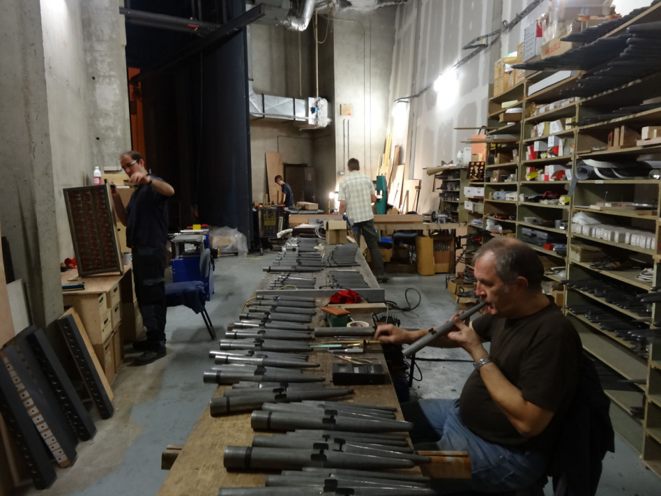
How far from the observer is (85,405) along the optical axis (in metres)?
2.86

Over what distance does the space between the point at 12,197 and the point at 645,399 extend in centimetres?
353

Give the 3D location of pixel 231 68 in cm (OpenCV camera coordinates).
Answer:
(-184, -334, 818)

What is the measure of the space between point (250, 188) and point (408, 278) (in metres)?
3.69

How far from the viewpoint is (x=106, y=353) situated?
120 inches

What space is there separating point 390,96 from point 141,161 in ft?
30.4

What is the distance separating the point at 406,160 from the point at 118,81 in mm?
6627

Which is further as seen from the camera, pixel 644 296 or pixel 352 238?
pixel 352 238

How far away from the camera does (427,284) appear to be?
19.9 ft

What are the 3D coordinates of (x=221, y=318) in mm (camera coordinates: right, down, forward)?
(-1152, 746, 4660)

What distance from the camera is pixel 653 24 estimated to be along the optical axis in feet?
6.57

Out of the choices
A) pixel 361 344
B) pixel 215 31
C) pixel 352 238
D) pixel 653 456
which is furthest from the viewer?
pixel 215 31

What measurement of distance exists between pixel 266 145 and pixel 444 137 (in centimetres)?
516

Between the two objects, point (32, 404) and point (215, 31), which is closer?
point (32, 404)

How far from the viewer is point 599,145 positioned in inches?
123

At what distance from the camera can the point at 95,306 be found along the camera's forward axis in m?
2.94

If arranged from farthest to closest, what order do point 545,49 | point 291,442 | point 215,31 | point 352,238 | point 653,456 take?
point 215,31
point 352,238
point 545,49
point 653,456
point 291,442

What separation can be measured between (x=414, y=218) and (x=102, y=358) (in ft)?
15.2

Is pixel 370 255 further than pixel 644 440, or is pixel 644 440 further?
pixel 370 255

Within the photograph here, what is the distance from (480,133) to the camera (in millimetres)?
6434

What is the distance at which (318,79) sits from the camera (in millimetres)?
11852

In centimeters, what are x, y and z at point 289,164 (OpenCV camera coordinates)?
(-115, -233, 1227)

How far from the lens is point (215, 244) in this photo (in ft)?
27.0
